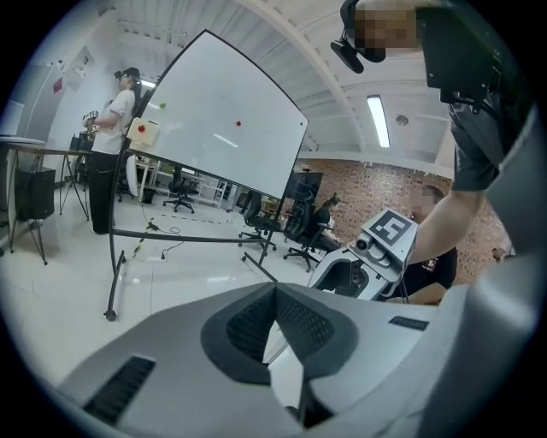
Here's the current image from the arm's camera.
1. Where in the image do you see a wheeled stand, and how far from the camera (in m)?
<223, 121>, 0.8 m
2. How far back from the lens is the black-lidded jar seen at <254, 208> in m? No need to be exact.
not found
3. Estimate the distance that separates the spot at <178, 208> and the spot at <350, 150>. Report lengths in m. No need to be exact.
5.1 m
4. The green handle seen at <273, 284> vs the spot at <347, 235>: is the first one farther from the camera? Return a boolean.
not in frame
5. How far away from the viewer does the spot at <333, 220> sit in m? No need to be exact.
3.6 m
